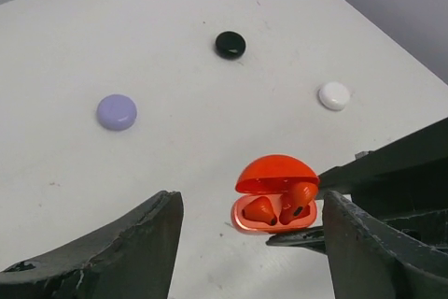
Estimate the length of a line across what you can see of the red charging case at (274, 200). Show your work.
Actual size: about 4.3 cm
Opposite edges: (273, 233), (276, 155)
Size in pixels = sqrt((276 - 273)^2 + (233 - 155)^2) = 78 px
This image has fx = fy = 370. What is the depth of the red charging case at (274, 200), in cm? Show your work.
Distance = focal length * actual size / size in pixels = 370 * 4.3 / 78 = 20.4 cm
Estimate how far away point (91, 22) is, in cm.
55.1
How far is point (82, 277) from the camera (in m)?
0.07
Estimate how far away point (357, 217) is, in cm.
10.9
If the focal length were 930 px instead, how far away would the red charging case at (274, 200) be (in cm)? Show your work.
Distance = focal length * actual size / size in pixels = 930 * 4.3 / 78 = 51.3 cm
